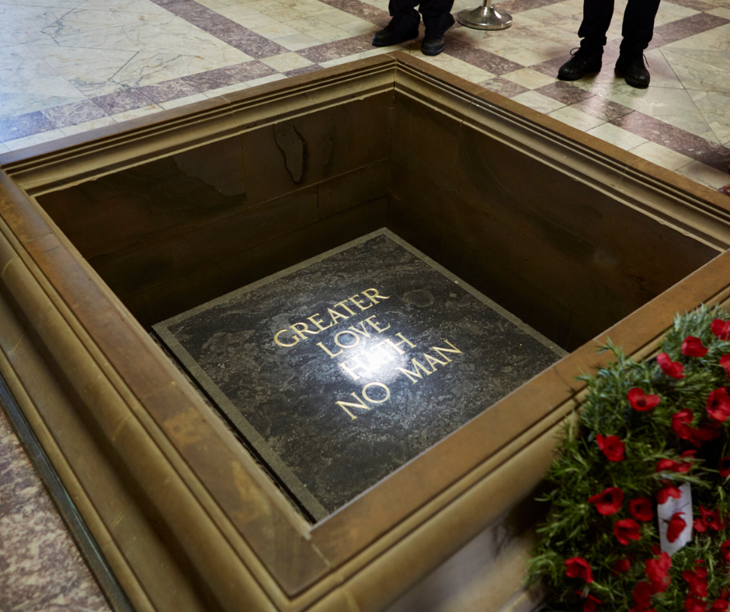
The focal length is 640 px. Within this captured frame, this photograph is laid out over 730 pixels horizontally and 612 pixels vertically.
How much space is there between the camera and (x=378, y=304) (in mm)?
2789

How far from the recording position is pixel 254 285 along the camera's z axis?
2.87 metres

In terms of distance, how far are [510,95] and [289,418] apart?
8.65 ft

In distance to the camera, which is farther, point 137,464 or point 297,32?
point 297,32

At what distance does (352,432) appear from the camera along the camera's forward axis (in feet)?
7.39

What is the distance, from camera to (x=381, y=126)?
9.41 ft

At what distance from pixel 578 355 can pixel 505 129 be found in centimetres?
127

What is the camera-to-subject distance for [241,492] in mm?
1108

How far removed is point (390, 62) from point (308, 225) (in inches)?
31.2

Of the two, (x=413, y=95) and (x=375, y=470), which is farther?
(x=413, y=95)

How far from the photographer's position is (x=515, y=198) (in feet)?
8.27

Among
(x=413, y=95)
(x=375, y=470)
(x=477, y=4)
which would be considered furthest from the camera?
(x=477, y=4)

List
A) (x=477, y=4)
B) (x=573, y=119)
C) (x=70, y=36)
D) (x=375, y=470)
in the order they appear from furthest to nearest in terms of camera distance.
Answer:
1. (x=477, y=4)
2. (x=70, y=36)
3. (x=573, y=119)
4. (x=375, y=470)

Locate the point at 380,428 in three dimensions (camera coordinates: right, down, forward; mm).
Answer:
(54, 435, 2270)

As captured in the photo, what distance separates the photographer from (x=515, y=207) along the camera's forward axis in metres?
2.55

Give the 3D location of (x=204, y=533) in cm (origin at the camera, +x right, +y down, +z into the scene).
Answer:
(-27, 38, 106)

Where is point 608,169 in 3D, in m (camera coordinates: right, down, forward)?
(0.81, -0.46, 2.14)

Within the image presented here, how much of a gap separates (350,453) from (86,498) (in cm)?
100

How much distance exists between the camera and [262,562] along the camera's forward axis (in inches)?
39.6

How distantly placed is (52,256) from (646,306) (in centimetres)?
149

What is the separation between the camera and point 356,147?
2854mm

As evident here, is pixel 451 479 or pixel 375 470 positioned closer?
pixel 451 479

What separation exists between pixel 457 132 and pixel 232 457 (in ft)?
6.05
